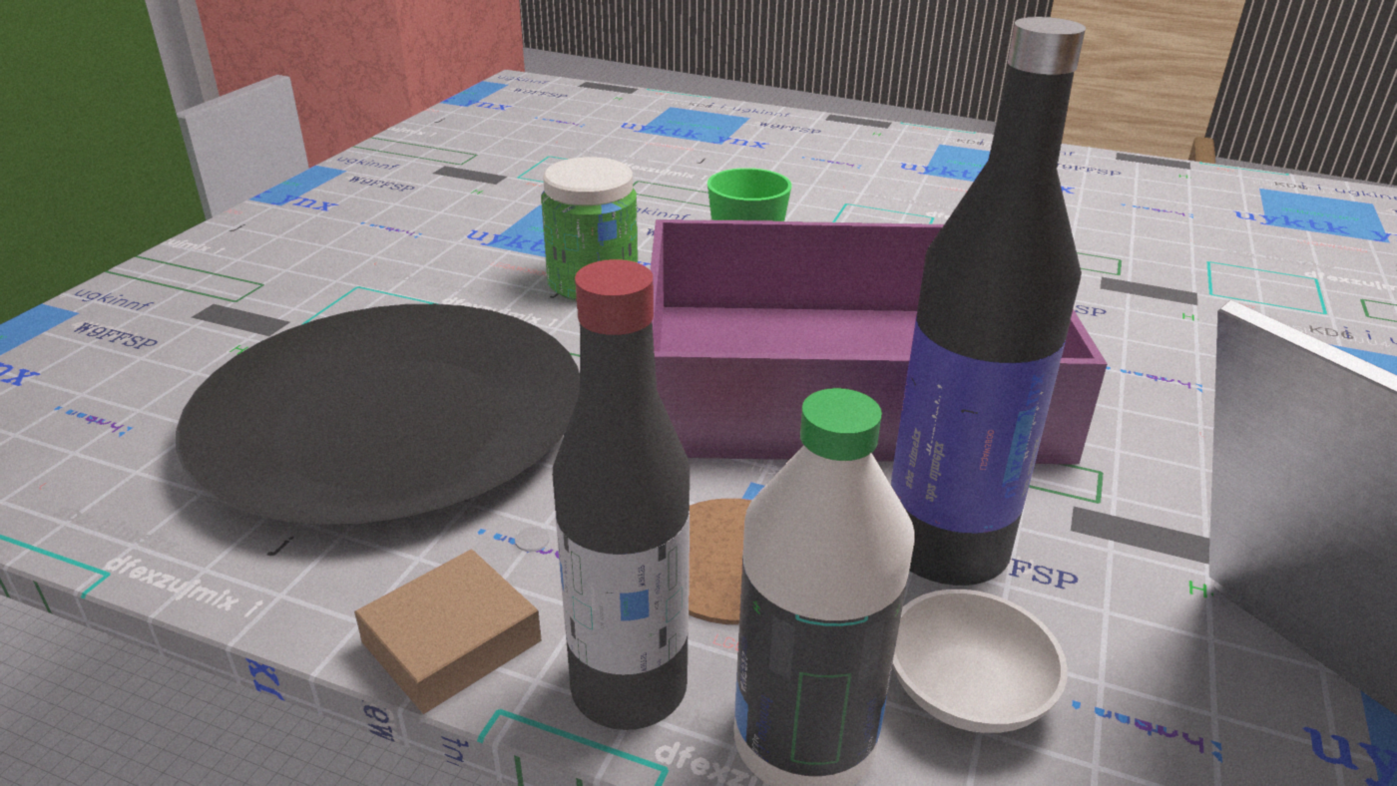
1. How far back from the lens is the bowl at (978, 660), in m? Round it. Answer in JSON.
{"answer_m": 0.52}
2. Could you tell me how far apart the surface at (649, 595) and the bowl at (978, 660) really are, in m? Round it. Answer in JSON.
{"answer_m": 0.19}
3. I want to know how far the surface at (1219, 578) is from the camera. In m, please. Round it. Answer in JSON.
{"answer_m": 0.56}
